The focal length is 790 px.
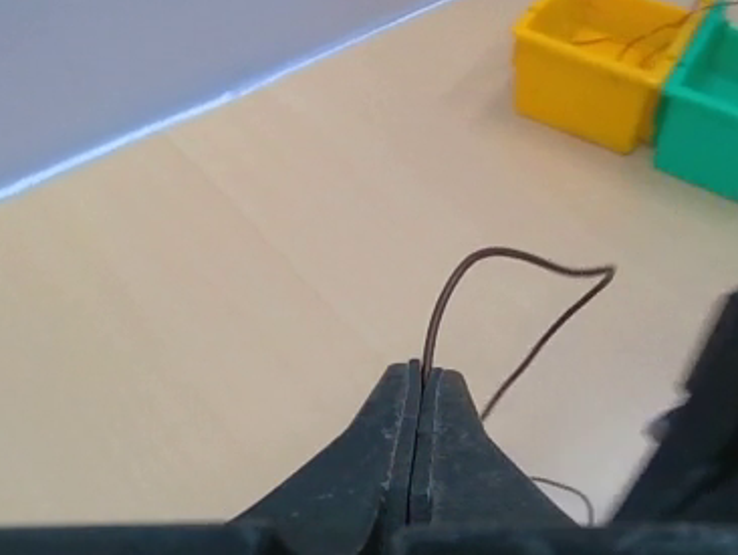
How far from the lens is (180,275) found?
532 mm

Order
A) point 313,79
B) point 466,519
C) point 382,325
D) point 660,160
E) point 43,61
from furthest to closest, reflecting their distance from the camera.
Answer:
1. point 313,79
2. point 660,160
3. point 43,61
4. point 382,325
5. point 466,519

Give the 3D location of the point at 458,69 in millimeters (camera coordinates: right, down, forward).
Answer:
(78, -177, 673)

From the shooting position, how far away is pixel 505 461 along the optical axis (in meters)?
0.095

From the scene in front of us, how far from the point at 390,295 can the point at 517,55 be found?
21.6 cm

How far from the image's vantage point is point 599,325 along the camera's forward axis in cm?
50.1

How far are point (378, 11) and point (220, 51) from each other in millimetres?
156

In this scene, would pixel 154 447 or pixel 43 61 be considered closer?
pixel 154 447

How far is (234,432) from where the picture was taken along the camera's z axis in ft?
1.502

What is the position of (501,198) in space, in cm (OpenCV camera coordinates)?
(9.8, -5.8, 57.5)

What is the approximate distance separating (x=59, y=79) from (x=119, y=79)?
43 mm

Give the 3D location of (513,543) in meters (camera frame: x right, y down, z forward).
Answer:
(0.006, 0.011, 0.033)

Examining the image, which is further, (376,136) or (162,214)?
(376,136)

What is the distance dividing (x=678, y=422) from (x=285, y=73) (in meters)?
0.518

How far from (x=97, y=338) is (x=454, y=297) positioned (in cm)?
22.3

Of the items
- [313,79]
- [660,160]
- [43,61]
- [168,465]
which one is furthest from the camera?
[313,79]

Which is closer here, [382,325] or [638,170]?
[382,325]

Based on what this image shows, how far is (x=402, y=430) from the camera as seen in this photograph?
0.108m

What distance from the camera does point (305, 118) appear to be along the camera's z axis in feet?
2.073

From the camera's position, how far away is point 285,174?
59.2 cm

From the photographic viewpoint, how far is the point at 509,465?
0.310ft

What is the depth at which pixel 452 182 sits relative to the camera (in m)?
0.586

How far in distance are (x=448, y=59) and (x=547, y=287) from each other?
25.7 cm
